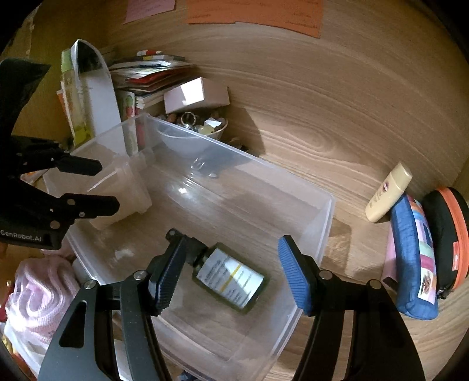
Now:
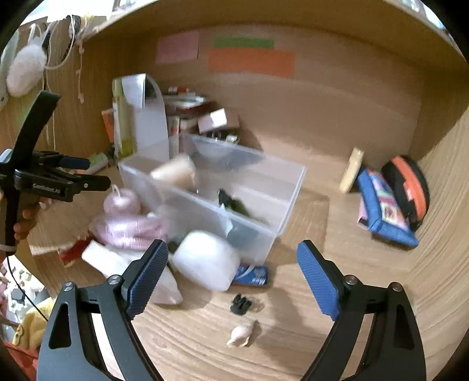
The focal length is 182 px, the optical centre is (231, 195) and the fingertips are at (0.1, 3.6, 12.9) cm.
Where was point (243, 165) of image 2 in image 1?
[227, 166]
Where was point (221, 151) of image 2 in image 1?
[194, 146]
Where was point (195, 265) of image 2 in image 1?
out of view
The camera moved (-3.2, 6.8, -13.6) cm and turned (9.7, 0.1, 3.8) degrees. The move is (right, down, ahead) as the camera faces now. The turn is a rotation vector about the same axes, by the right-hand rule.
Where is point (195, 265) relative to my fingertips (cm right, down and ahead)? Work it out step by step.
Same point in image 1: out of view, so can't triangulate
Depth: about 15.3 cm
Right of the camera: about -3.3 cm
Down from the camera: about 6.4 cm
From the fingertips = (right, down, depth) - fingertips = (-3.3, 6.4, 15.3) - (0.1, 3.6, 12.9) = (-3.4, 2.8, 2.4) cm
Between the fingers? no
